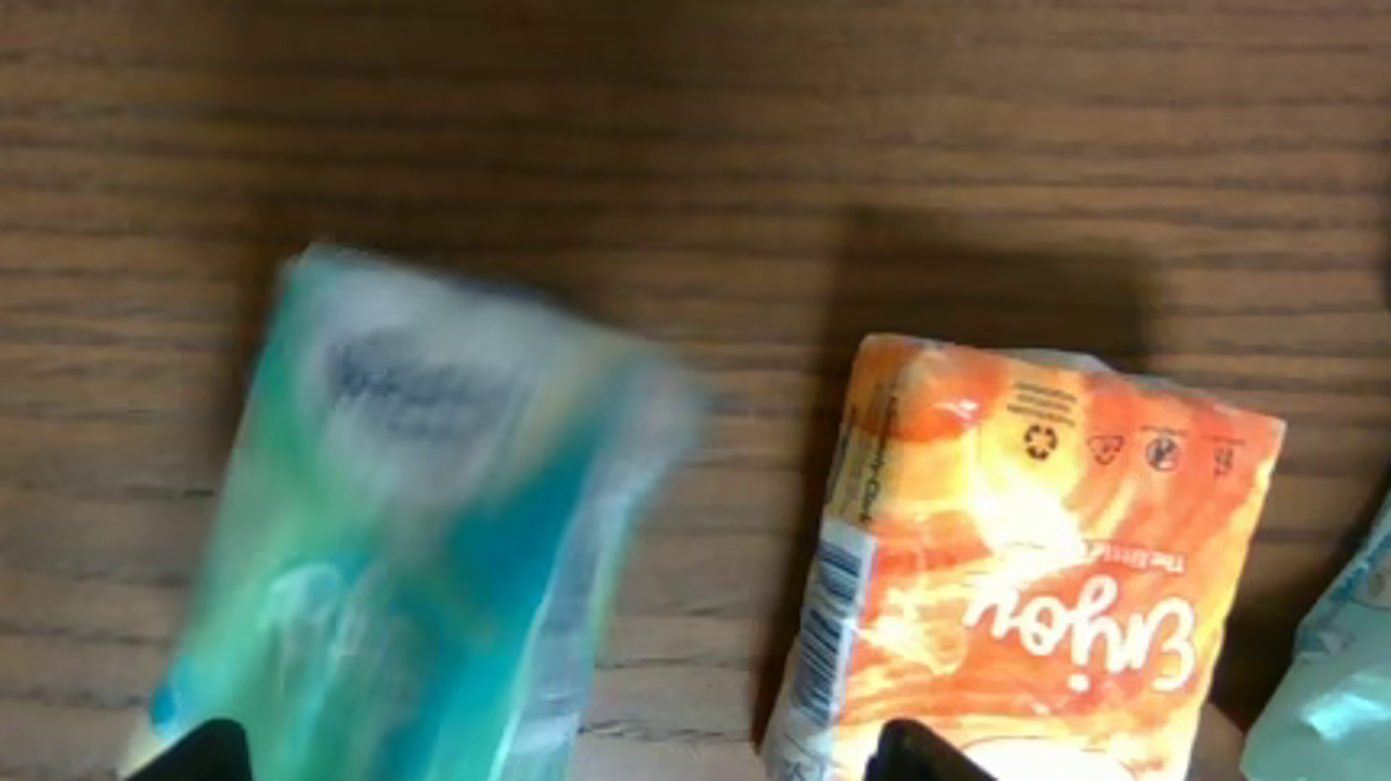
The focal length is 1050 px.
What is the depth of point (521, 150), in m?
0.15
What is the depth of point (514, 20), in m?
0.15
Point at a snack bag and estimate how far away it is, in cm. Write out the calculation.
Pixel: (1047, 488)
Edges: (810, 579), (1209, 674)
Size in the image = √((1209 − 810)² + (674 − 579)²) = 410 px
Physical size ≈ 5.3 cm
Depth = focal length × physical size / size in the image = 1050 × 5.3 / 410 = 13.6 cm
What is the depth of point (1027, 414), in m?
0.13
